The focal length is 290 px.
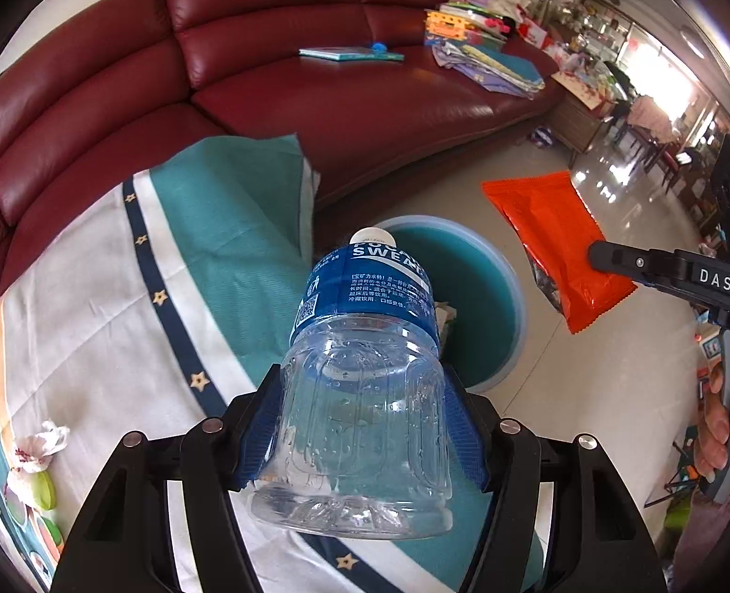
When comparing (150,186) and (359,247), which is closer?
(359,247)

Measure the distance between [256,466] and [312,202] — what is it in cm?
42.8

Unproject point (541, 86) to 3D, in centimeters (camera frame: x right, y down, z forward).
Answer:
(64.2, -75.6, 67.6)

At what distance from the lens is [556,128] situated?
49.46 inches

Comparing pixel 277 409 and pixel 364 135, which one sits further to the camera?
pixel 364 135

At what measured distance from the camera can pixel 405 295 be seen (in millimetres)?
110

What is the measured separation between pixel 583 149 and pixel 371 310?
1.977m

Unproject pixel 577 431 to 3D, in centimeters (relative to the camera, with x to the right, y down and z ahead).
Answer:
(67.5, 42.3, 65.2)

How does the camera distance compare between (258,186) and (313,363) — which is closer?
(313,363)

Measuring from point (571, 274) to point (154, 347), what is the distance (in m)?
0.318

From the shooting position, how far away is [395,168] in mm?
591

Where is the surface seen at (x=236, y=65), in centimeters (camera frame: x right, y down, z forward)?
(-37.8, -69.1, 58.5)

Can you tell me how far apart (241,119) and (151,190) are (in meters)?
0.308

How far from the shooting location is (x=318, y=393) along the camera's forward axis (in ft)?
0.314

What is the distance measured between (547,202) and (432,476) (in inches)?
6.94

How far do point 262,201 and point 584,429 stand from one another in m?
1.070

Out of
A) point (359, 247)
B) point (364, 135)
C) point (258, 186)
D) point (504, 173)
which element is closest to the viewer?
point (359, 247)

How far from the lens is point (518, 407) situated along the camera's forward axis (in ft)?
2.228

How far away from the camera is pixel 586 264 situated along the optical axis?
144mm

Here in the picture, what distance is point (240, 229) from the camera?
0.832ft

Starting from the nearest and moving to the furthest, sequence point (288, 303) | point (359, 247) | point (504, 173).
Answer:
point (359, 247) < point (288, 303) < point (504, 173)

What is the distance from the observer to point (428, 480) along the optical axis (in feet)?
0.268

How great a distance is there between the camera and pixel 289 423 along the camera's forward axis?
92 mm
